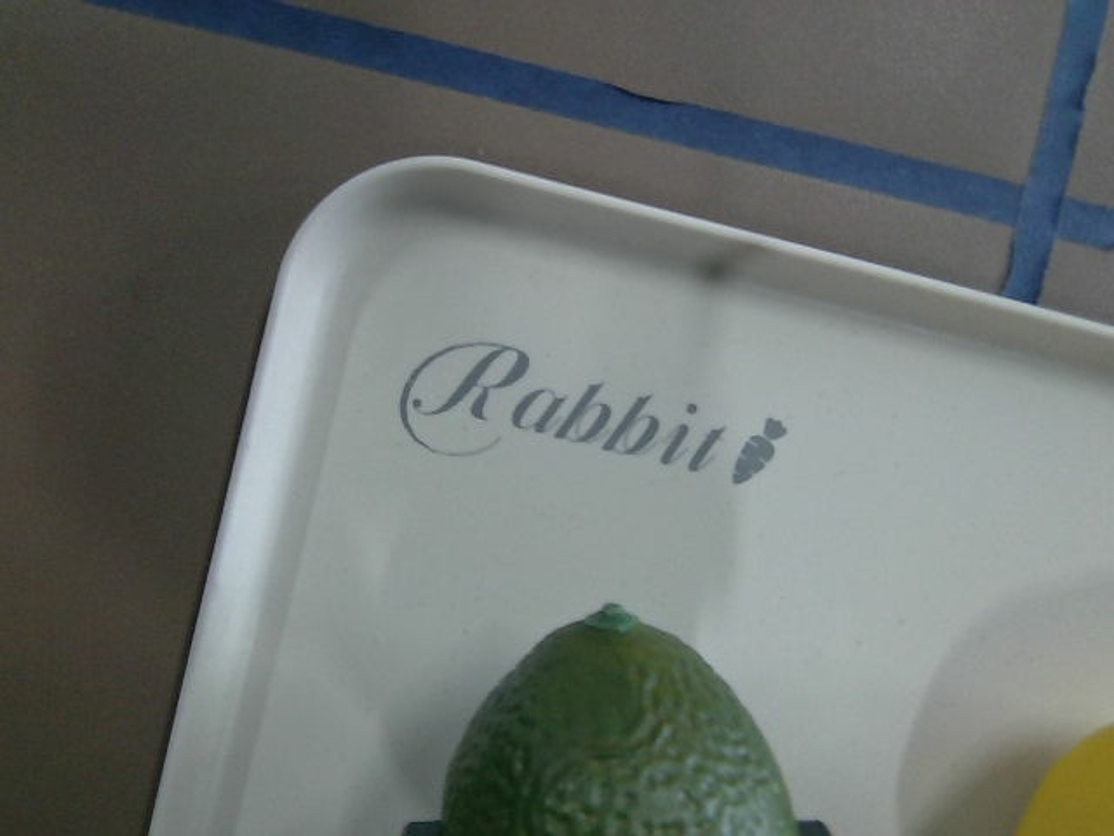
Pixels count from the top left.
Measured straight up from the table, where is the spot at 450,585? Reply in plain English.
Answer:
Relative to the table, the height of the spot at 450,585 is 0.000 meters.
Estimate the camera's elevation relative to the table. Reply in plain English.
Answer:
The camera is 0.188 meters above the table.
